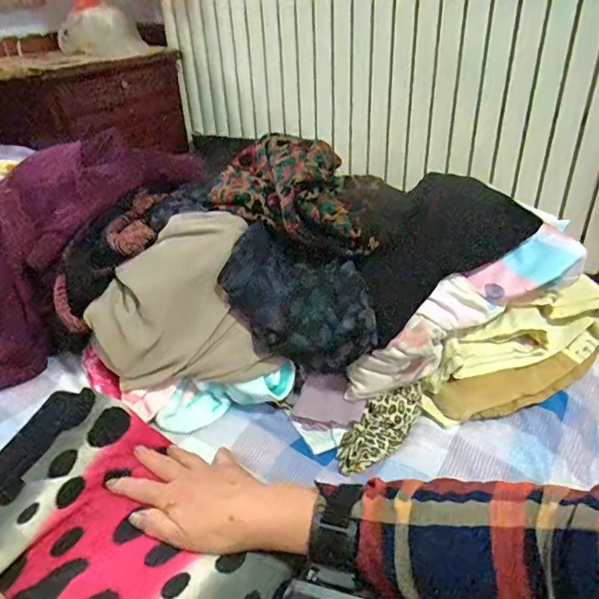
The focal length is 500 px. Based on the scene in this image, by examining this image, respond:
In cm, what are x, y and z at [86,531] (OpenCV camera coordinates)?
(-18.1, 19.7, 42.4)

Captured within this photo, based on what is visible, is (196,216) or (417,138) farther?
(417,138)

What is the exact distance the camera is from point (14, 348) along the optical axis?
63.7 cm

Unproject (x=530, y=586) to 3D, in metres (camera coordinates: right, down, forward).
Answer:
(0.146, 0.182, 0.316)

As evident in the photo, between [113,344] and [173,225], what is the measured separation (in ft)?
0.500

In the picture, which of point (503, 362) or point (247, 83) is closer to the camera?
point (503, 362)

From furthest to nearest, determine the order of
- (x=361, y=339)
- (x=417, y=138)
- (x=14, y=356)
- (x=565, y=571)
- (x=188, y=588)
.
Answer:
(x=417, y=138) → (x=14, y=356) → (x=361, y=339) → (x=188, y=588) → (x=565, y=571)

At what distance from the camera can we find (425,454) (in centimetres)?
51.8

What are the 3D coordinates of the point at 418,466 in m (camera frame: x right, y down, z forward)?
(0.121, 0.171, 0.508)

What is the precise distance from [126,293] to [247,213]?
17.1 centimetres

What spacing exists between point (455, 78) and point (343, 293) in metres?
0.650

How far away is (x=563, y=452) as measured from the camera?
1.715ft

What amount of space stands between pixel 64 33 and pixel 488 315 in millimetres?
1517

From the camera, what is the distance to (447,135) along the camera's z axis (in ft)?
3.568

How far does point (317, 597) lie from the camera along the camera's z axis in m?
0.373

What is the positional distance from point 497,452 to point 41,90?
1328 mm

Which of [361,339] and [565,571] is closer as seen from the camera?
[565,571]

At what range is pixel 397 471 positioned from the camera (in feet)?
1.673

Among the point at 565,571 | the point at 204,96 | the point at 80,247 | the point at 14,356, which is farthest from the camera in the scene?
the point at 204,96

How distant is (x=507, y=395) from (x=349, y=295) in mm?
207

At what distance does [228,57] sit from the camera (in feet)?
4.691

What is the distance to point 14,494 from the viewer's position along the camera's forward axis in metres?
0.435

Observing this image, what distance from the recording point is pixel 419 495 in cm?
37.0
